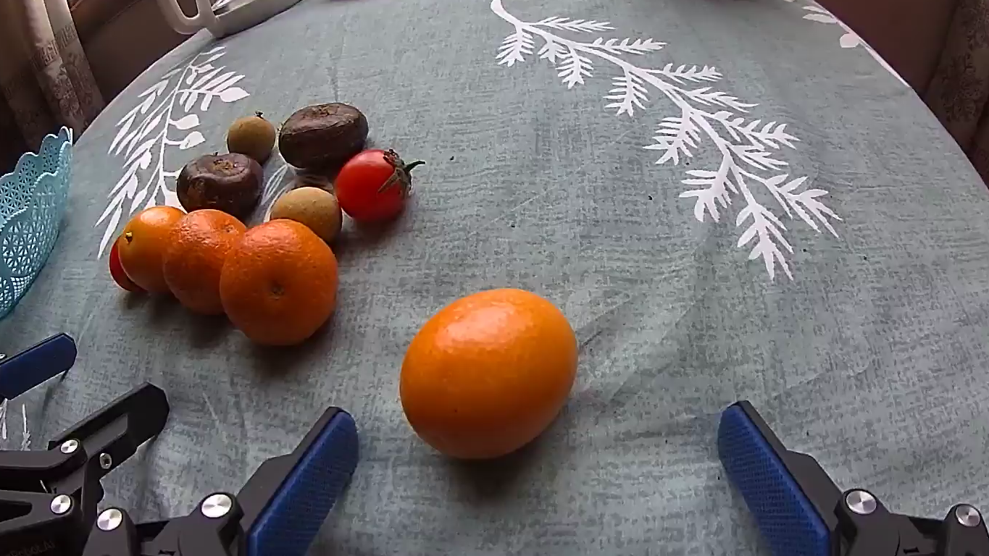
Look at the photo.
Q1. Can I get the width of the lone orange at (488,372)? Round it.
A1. ~4 cm

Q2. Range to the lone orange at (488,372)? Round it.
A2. ~9 cm

